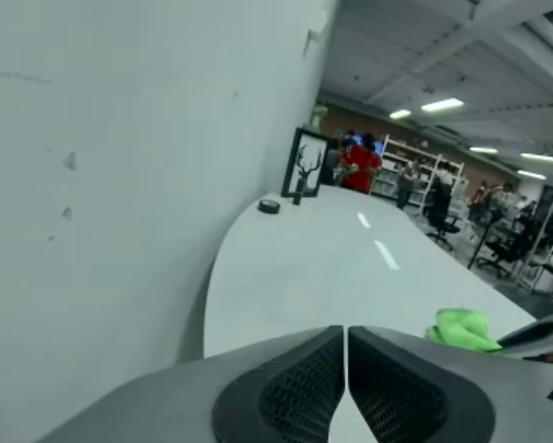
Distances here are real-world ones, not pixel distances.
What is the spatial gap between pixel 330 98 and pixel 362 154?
2380 millimetres

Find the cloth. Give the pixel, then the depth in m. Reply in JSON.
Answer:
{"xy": [461, 327], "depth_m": 0.195}

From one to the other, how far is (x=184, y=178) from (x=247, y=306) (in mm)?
155

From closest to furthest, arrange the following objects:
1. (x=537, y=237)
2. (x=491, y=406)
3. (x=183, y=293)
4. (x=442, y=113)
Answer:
(x=491, y=406), (x=183, y=293), (x=537, y=237), (x=442, y=113)

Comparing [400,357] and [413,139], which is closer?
[400,357]

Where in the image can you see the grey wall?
[80,133]

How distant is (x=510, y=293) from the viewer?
1.925 m

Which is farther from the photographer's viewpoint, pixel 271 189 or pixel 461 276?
pixel 271 189

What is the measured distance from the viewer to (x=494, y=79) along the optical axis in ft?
5.897

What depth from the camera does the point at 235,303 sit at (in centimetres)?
25.1

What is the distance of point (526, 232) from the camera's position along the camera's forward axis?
7.186 ft

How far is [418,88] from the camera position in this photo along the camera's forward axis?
3.111 meters

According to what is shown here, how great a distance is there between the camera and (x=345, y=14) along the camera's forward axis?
81.85 inches

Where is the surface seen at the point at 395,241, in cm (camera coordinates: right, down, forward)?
(30.7, 5.5, 53.8)

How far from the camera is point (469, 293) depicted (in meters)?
0.335

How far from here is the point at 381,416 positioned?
0.216 ft

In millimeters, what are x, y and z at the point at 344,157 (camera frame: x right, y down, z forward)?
(848, -837, 2784)

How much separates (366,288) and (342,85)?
5.093 meters

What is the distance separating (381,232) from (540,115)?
13.367 feet
